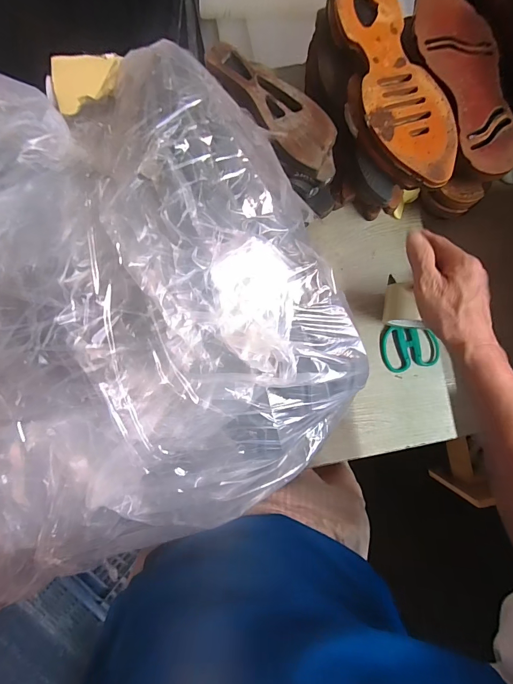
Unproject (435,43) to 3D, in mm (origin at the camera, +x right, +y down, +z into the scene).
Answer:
(243, -402, 493)

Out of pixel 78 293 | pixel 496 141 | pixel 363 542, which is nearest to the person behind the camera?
pixel 78 293

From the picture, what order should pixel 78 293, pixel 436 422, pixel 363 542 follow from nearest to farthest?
pixel 78 293 < pixel 363 542 < pixel 436 422

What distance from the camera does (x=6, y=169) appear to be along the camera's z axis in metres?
0.244

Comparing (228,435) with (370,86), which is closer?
(228,435)

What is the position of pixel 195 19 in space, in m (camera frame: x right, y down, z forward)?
(-0.152, -0.831, 0.983)

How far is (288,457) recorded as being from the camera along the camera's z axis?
0.331 metres

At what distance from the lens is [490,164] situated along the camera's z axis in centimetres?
46.1

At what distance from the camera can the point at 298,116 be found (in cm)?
46.0

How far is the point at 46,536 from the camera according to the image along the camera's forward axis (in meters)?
0.261

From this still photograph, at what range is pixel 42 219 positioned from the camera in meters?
0.249

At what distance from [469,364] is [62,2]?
107.9cm

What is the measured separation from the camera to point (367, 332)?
0.590 metres

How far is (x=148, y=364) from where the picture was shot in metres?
0.251

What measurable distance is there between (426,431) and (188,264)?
486 millimetres

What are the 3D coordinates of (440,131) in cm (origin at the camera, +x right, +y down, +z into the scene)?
(23.1, -26.0, 44.9)

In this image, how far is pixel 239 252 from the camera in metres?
0.256

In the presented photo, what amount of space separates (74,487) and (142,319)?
0.406ft

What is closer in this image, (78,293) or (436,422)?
(78,293)

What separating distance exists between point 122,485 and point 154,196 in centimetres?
20.1

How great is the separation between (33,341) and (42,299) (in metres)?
0.027

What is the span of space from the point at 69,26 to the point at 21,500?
96.8 centimetres

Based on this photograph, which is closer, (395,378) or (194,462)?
(194,462)
